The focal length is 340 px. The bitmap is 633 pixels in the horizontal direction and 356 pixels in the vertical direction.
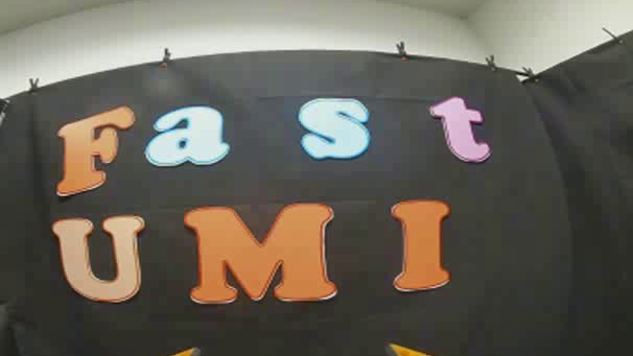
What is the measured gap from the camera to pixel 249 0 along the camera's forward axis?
189.6 cm

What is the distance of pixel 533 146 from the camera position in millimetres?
1058

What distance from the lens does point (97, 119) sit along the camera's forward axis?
2.941 ft

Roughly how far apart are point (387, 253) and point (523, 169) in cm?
60.9

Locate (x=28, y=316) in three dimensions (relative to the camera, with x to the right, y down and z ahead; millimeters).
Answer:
(-904, 449, 692)

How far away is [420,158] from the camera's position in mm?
970

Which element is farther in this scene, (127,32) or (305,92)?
(127,32)

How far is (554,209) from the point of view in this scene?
99.2 cm

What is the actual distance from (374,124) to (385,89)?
0.161 metres

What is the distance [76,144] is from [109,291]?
20.86 inches

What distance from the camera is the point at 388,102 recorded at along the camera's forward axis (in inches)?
39.80

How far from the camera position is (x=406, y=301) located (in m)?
0.851

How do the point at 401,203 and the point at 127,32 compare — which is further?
the point at 127,32

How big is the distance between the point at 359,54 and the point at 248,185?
0.624 metres

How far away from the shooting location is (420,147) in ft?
3.214

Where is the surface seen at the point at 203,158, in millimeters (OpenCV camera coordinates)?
(-306, -69, 898)

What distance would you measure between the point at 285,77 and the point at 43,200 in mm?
875

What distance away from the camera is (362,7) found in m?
2.069

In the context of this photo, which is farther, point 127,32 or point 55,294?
point 127,32

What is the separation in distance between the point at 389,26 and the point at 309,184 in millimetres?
1729

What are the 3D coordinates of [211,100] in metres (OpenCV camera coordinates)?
(-0.300, -0.270, 0.952)
